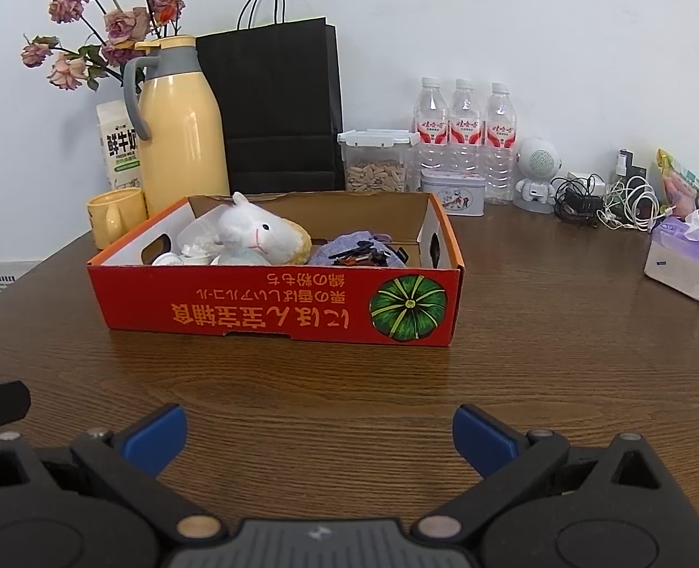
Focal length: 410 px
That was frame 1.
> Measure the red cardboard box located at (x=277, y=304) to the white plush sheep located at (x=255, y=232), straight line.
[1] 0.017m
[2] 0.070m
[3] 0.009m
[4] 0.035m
2
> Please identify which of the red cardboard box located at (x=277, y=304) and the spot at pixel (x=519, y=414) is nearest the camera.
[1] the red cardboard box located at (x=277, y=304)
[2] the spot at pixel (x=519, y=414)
2
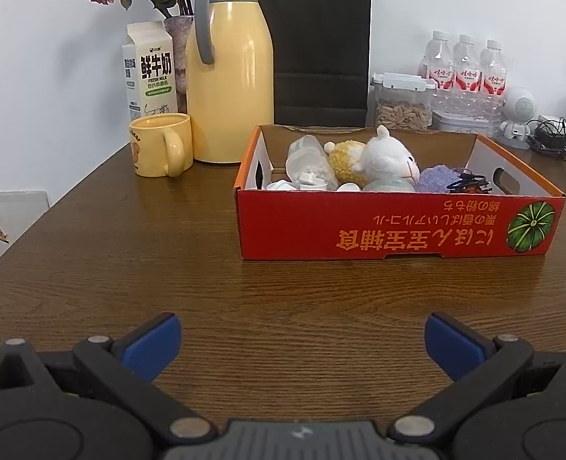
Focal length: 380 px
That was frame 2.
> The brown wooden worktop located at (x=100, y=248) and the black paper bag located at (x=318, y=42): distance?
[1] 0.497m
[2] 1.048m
1
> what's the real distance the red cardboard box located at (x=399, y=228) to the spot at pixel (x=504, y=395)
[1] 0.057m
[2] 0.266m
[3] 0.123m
2
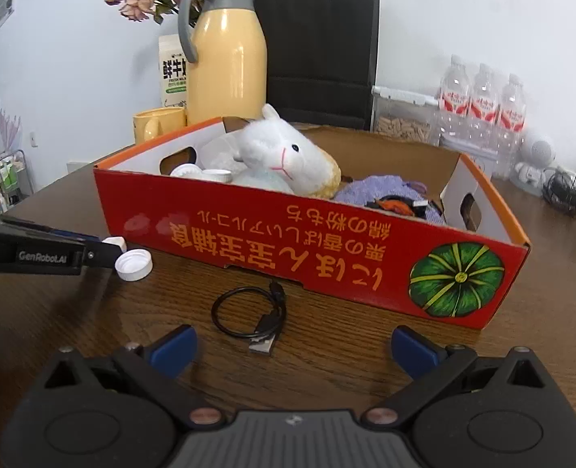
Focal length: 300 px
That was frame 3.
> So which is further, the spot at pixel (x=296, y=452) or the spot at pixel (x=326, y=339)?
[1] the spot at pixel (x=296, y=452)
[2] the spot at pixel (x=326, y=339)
2
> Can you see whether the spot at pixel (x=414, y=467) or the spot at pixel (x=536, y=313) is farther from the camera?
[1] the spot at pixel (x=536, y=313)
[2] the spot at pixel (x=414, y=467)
1
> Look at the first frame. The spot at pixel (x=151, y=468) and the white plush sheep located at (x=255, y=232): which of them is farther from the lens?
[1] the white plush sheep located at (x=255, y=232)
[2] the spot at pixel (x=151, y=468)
1
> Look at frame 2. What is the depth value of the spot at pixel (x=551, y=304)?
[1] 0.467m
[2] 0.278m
2
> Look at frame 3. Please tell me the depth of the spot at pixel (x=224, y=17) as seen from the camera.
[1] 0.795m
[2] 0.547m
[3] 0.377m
3
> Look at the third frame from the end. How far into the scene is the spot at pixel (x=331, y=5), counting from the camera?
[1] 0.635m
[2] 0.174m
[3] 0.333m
1
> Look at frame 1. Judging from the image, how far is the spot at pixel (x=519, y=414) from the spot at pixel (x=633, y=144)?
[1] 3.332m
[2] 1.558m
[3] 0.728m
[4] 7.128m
3
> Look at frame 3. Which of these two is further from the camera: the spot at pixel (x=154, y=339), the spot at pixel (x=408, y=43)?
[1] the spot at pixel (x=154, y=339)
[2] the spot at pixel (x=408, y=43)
2
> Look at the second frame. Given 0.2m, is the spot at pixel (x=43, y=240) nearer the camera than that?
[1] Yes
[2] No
2
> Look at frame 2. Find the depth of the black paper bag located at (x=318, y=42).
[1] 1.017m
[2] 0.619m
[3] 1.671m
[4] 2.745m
2
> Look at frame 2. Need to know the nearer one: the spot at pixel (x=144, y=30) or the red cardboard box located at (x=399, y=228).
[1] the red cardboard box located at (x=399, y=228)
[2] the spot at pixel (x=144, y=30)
1
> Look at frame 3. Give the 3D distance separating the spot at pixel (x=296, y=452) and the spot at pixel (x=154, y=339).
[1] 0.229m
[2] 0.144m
2
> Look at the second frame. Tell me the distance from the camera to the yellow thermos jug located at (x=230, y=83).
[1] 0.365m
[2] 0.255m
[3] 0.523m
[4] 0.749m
3
